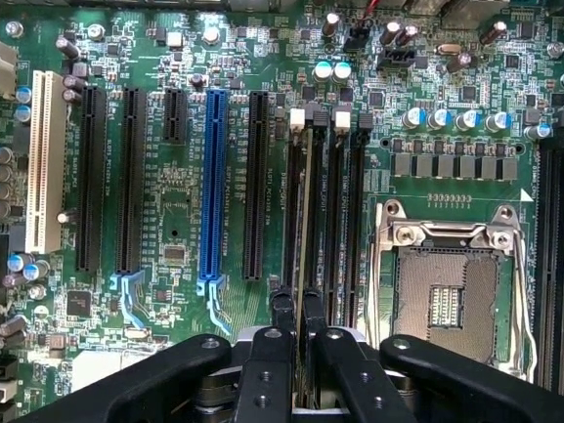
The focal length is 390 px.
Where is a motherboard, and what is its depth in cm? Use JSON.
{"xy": [162, 221], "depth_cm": 19.3}
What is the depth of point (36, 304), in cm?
19.4
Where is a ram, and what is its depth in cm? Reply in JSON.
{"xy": [300, 211], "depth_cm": 18.9}
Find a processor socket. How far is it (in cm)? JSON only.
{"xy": [447, 299], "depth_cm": 18.7}
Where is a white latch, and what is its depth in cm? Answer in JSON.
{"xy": [296, 118], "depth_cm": 17.3}
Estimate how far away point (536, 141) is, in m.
0.19
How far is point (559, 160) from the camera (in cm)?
18.5
